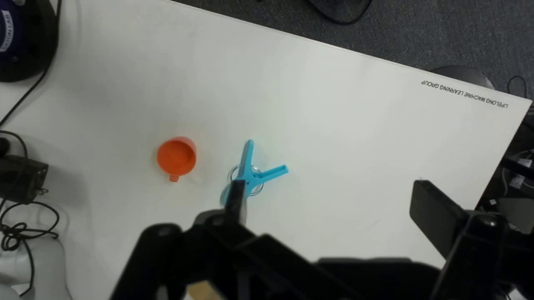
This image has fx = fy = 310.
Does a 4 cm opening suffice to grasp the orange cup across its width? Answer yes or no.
No.
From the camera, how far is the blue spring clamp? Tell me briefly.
It's about 49.7 cm away.
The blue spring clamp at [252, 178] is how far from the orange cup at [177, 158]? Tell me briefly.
Best guess: 12.0 cm.
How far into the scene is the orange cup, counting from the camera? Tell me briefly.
Maybe 46.0 cm.
